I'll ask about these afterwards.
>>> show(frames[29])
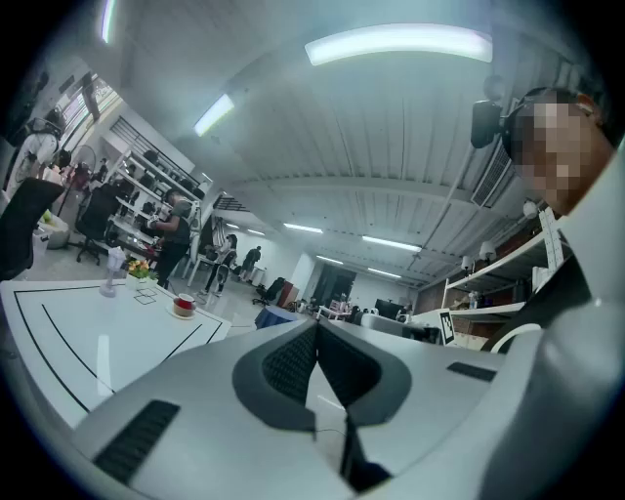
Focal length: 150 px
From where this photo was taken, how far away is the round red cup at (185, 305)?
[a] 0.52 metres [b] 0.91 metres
a
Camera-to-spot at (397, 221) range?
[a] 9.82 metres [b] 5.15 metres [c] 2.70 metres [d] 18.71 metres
c
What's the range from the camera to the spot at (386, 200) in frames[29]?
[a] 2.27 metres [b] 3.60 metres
a
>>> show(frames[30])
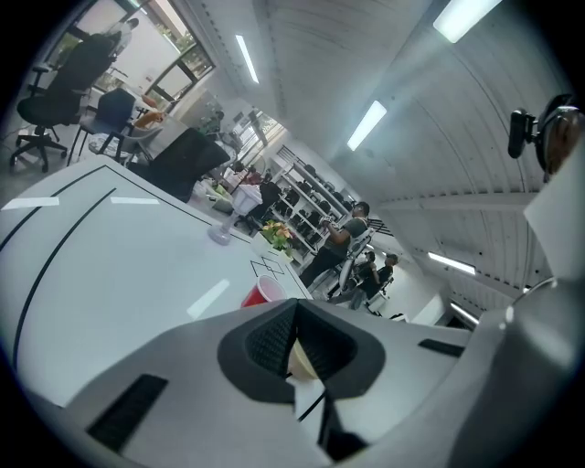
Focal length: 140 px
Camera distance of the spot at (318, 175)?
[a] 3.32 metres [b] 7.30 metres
a
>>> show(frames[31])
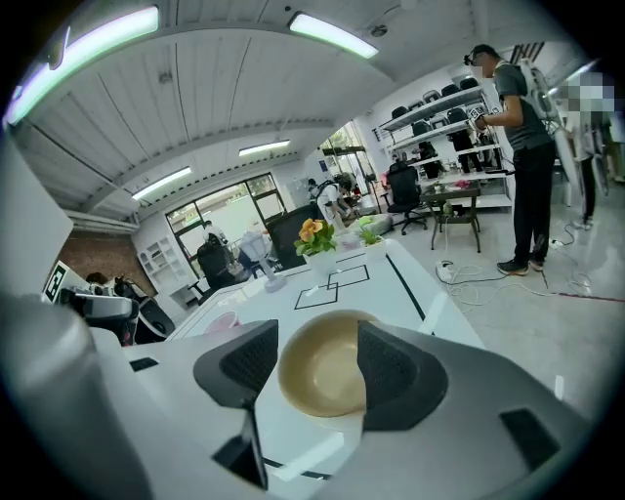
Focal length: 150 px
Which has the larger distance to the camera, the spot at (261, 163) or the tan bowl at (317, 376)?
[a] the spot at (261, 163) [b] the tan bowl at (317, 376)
a
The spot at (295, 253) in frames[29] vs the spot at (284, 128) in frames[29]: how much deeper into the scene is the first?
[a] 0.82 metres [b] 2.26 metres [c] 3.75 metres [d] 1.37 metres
c
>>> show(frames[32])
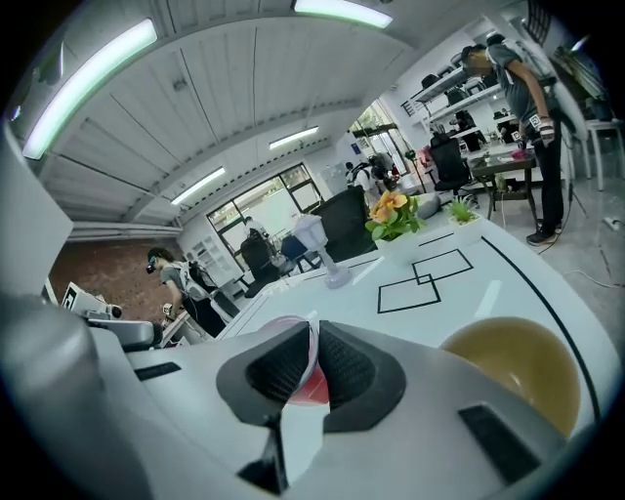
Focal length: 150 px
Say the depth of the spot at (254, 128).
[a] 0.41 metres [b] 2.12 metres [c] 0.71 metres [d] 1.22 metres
b
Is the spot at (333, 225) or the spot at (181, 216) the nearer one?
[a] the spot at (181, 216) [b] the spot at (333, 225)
b
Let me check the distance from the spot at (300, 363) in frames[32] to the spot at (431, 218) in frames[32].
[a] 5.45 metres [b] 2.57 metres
b
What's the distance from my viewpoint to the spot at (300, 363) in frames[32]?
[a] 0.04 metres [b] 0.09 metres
b
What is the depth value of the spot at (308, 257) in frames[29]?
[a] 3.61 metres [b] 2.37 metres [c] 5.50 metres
c
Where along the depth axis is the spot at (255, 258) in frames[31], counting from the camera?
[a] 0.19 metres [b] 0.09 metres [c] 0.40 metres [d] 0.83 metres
c
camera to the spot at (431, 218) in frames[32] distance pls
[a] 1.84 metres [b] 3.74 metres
a
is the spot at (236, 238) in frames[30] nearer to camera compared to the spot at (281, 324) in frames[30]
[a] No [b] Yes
a
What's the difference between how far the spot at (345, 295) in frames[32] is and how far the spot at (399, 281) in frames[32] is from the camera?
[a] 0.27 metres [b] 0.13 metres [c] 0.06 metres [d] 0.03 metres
c
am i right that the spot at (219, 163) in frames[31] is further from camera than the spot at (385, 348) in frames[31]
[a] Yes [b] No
a
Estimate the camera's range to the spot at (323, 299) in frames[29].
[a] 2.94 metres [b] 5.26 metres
b
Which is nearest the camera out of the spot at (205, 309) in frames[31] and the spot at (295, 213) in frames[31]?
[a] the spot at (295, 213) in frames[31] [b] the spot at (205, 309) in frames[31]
b
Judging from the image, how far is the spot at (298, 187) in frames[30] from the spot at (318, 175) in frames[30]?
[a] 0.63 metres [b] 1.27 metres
a
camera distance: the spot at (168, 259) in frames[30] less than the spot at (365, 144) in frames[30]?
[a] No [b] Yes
b
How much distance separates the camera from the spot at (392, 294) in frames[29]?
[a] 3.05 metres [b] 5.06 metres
b
